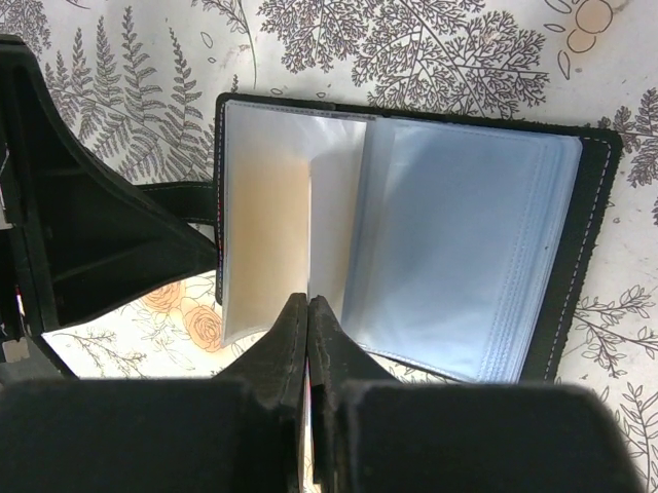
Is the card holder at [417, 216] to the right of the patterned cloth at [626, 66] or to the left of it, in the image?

Left

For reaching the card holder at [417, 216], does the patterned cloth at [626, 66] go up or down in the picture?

Down

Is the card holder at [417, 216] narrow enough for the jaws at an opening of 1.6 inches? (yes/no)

No

